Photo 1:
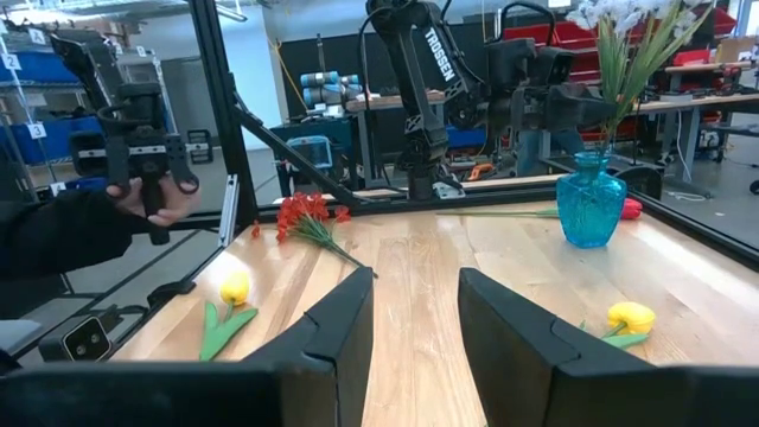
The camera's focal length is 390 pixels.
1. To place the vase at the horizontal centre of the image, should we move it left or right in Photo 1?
Left.
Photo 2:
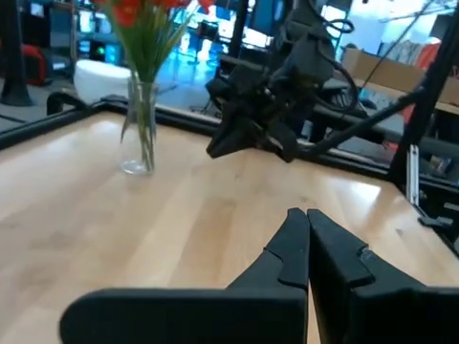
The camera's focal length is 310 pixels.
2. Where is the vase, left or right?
Left.
